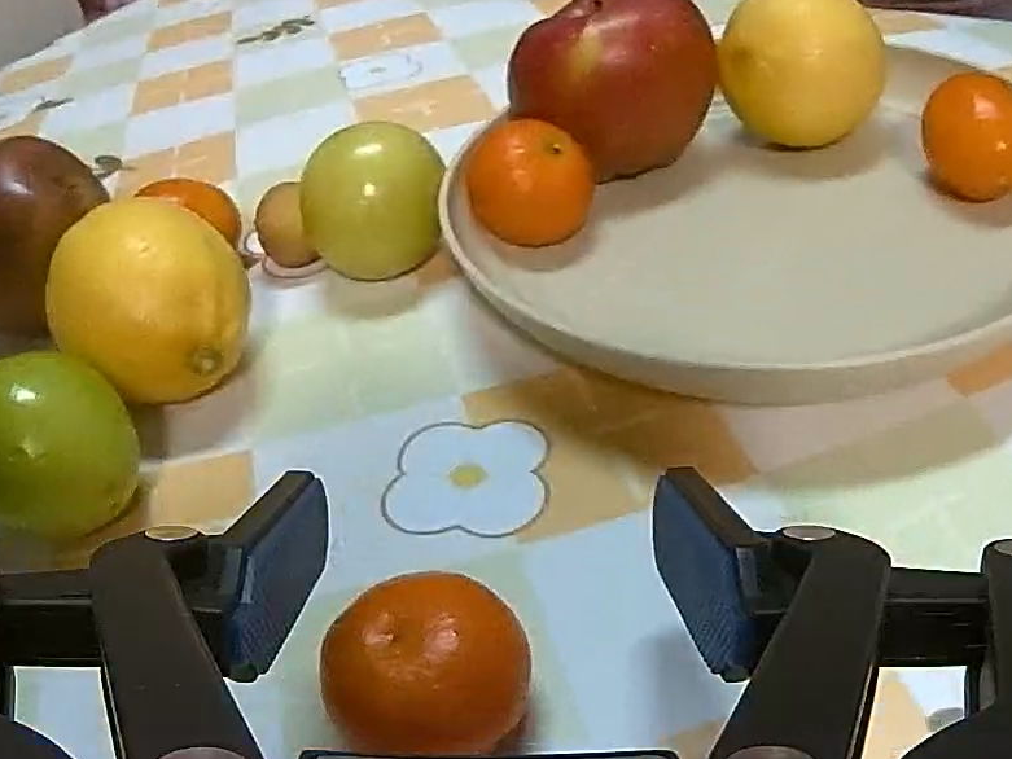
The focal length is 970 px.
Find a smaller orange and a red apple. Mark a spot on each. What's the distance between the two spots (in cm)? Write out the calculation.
Smaller orange: pixel (529, 178), depth ≈ 27.3 cm
Red apple: pixel (622, 71), depth ≈ 28.0 cm
Gap in the image plane ≈ 4.3 cm
Depth gap = 28.0 - 27.3 = 0.7 cm
Total distance = √(gap in the image plane² + depth gap²) = √(4.3² + 0.7²) = 4.4 cm
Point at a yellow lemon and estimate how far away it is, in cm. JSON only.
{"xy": [802, 55], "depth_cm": 28.3}
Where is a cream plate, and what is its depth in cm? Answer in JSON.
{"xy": [744, 271], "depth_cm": 26.3}
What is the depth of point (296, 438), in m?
0.240
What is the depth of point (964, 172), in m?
0.260
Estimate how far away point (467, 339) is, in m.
0.264
